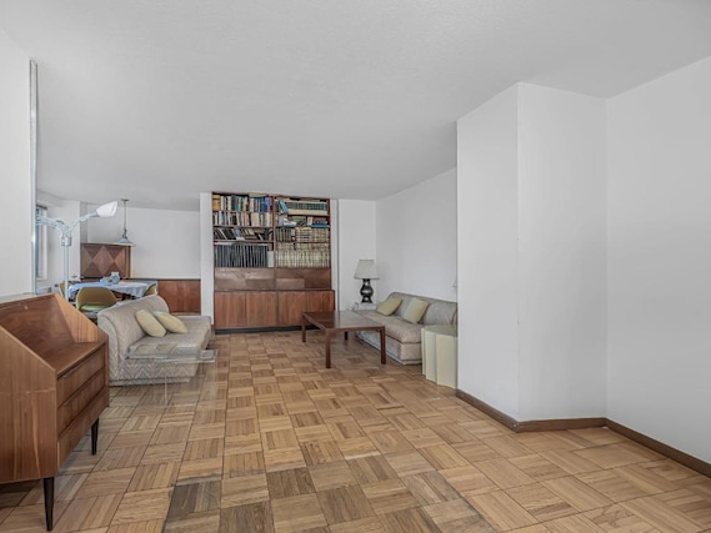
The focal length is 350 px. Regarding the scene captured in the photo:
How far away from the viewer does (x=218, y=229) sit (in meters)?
6.00

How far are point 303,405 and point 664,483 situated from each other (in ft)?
7.57

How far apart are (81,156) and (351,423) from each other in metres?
4.18

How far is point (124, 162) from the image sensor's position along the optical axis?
4217 mm

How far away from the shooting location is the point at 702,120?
83.8 inches

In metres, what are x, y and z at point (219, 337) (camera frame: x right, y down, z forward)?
(-2.18, 1.14, 5.60)

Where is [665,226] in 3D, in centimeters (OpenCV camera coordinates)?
(195, -25, 229)

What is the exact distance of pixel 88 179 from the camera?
16.4 ft

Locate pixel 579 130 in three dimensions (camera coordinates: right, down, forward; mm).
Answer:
(1630, -994, 2638)

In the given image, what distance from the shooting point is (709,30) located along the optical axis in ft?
6.24

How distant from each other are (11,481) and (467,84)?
126 inches

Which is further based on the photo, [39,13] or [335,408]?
[335,408]

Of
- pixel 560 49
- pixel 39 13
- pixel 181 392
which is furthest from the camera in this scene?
pixel 181 392

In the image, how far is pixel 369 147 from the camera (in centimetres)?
381

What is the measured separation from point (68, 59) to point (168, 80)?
0.54 m

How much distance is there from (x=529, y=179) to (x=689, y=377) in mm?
1525

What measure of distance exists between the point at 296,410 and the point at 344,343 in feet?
7.89

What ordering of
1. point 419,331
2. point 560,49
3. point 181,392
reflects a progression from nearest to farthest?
1. point 560,49
2. point 181,392
3. point 419,331

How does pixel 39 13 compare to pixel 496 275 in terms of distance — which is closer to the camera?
pixel 39 13

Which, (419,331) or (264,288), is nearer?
(419,331)

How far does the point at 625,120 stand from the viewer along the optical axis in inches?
101

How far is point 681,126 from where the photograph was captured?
7.32ft

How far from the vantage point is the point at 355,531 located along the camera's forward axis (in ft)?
5.03
